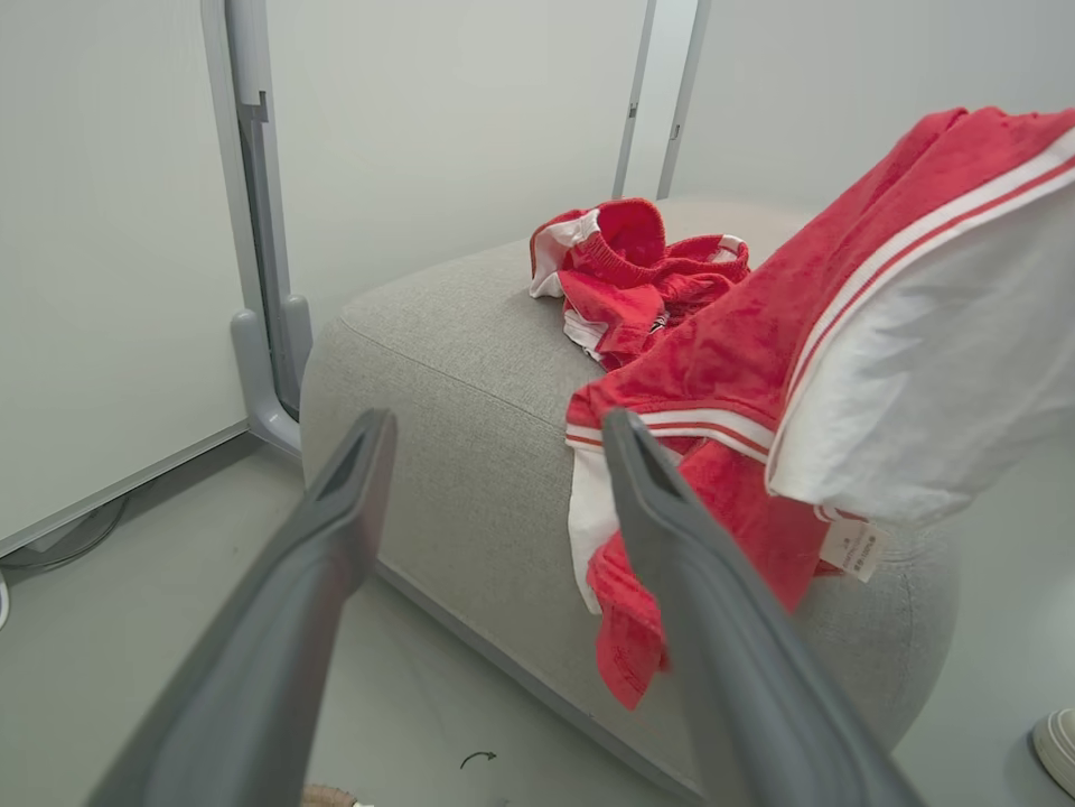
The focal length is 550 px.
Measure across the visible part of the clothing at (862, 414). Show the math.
Actual span ≈ 12.8 cm
Opposite edges: (751, 273), (942, 516)
Apparent span = sqrt((942 - 751)^2 + (516 - 273)^2) = 309 px
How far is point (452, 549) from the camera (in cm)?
46.1
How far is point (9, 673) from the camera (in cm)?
52.5
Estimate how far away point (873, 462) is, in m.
0.197
